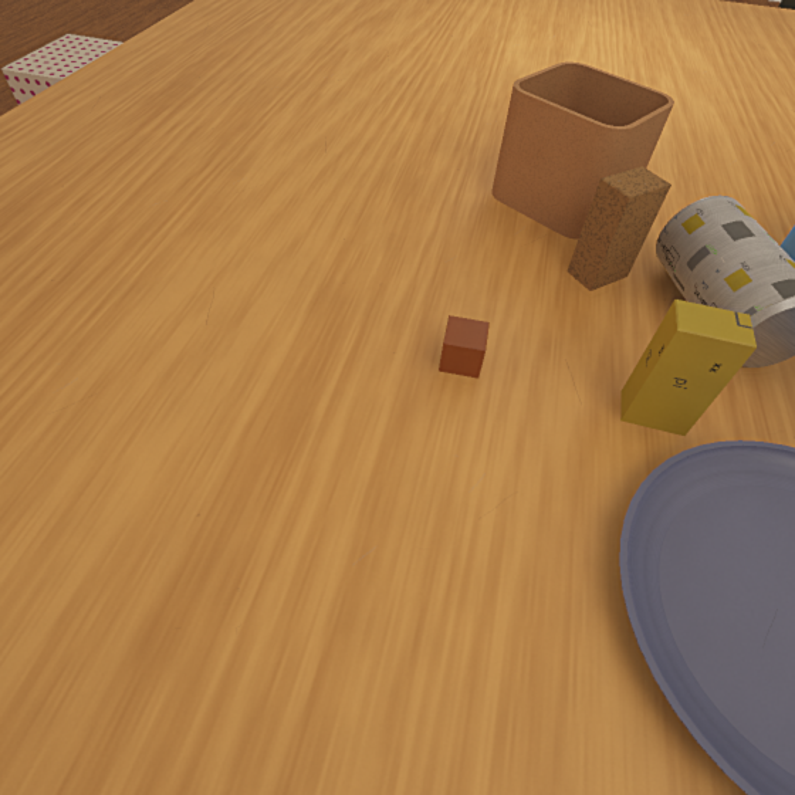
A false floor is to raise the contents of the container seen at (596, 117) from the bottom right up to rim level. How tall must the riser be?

approximately 91 mm

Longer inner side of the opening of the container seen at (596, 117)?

approximately 101 mm

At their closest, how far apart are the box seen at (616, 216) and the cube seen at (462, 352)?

approximately 116 mm

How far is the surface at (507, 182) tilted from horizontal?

approximately 90°

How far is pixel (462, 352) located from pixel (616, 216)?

approximately 153 mm

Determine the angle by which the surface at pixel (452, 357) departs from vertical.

approximately 0°

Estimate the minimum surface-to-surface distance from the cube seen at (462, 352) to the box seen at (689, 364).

approximately 94 mm

